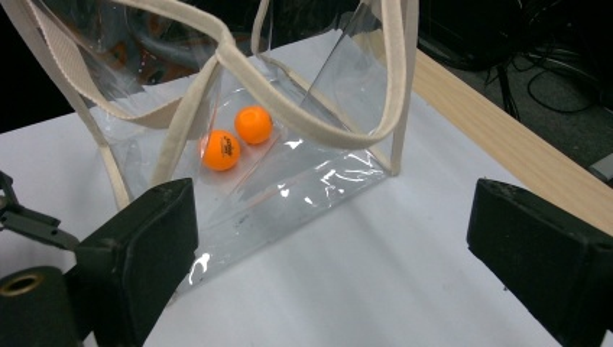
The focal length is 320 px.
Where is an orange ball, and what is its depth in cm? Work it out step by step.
Position in the image: (252, 120)
Opposite edges: (240, 110), (267, 138)
Span in the image = sqrt((267 - 240)**2 + (138 - 110)**2) = 39 px
Real span ~ 4.1 cm
Distance from the camera = focal length * real span / span in the image = 320 * 4.1 / 39 = 33.6 cm
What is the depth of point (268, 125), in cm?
34.0
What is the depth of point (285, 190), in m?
0.316
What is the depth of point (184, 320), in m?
0.244
